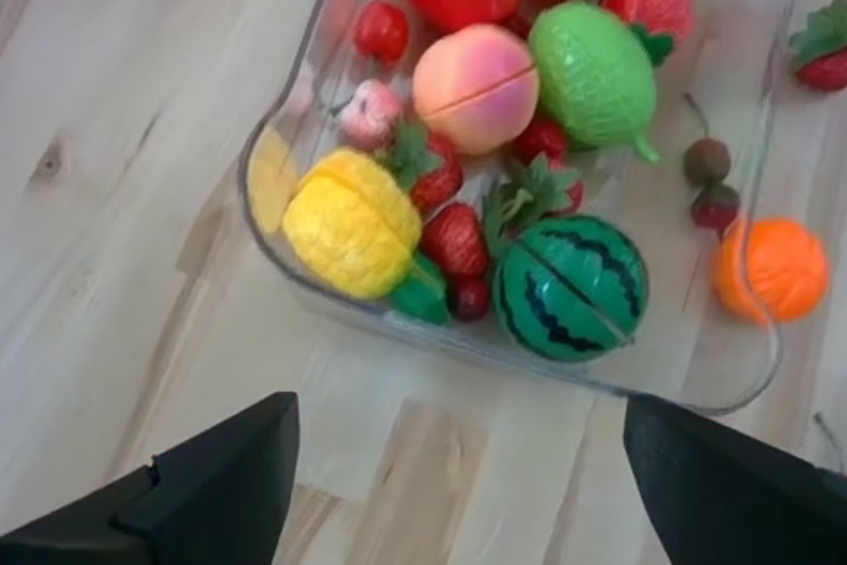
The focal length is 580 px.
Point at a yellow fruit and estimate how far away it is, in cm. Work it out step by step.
Location: (351, 224)
Edges: (303, 180), (406, 273)
Apparent span = sqrt((406 - 303)**2 + (273 - 180)**2) = 139 px
Physical span ~ 5.2 cm
Distance = focal length * physical span / apparent span = 580 * 5.2 / 139 = 21.7 cm
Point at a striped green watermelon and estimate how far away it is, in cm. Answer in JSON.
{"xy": [570, 290], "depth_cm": 22.1}
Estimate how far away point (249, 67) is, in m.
0.257
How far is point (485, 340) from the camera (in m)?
0.267
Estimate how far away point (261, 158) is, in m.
0.254
